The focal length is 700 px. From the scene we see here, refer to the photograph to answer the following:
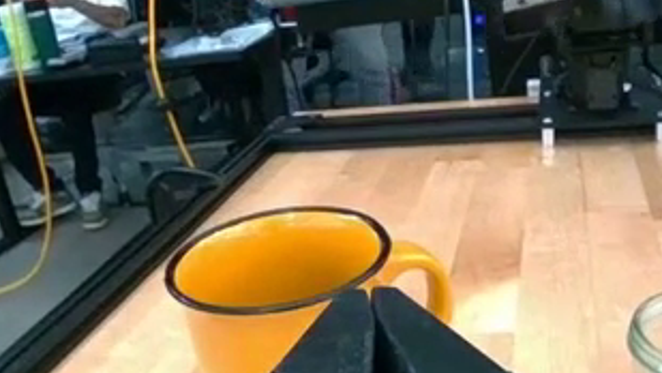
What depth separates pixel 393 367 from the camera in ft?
0.277

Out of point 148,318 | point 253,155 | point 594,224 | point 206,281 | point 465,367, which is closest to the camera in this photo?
point 465,367

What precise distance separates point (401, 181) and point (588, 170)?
0.176 metres

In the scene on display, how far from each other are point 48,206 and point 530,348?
9.187 feet

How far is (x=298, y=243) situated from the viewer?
0.390 metres

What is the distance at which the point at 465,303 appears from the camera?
0.469 metres

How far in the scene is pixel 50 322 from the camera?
480 mm

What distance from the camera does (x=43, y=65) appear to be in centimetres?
236.6

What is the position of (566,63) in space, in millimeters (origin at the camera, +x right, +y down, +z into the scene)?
(242, -126, 727)

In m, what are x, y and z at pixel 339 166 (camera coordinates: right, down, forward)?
(0.009, -0.022, 0.775)

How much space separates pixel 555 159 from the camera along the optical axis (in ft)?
2.293

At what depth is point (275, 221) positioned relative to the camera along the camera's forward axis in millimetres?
393

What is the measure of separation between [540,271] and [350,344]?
439 mm

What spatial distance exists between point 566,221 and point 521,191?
0.249ft

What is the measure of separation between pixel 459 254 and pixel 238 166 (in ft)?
1.073

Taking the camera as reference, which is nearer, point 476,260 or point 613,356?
point 613,356

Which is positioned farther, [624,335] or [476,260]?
[476,260]

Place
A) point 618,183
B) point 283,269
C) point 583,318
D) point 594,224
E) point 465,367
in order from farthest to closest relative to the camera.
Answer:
point 618,183 → point 594,224 → point 583,318 → point 283,269 → point 465,367

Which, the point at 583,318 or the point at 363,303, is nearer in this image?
the point at 363,303

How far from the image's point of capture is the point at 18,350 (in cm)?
45.3

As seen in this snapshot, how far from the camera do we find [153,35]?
220.0cm

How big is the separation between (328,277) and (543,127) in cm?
44.1

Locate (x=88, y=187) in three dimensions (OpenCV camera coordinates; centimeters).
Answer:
(-108.1, 0.6, 305.5)
